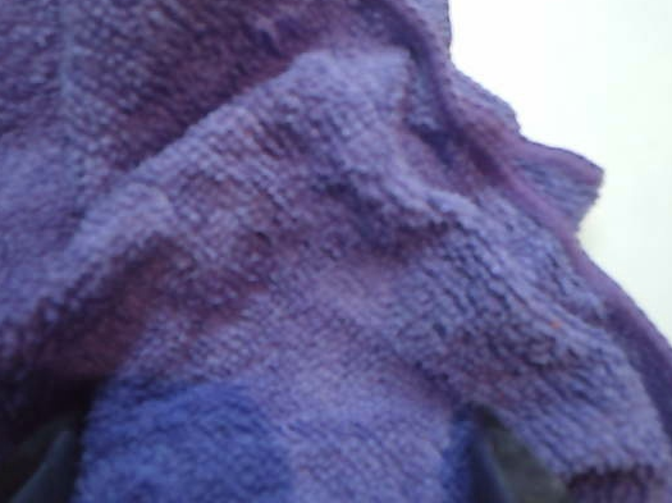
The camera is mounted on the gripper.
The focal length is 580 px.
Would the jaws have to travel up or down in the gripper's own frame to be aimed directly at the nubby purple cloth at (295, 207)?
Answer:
Up.
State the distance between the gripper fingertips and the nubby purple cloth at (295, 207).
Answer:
Roughly 1.5 in.
